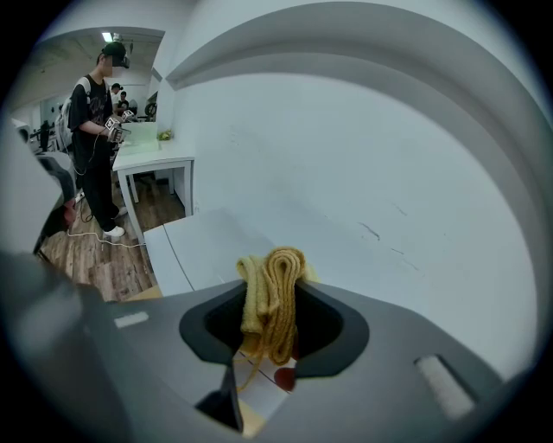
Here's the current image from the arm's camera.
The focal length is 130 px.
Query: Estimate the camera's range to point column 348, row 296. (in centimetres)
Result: Estimated at 7.0 centimetres.
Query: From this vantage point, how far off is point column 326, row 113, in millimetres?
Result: Maybe 312 millimetres.
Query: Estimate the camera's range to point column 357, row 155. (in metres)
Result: Approximately 0.301 metres.
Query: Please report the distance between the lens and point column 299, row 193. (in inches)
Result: I'd say 17.4 inches.
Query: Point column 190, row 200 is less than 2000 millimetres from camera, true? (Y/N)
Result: Y
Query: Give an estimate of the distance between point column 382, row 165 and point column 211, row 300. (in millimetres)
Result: It's about 416 millimetres.
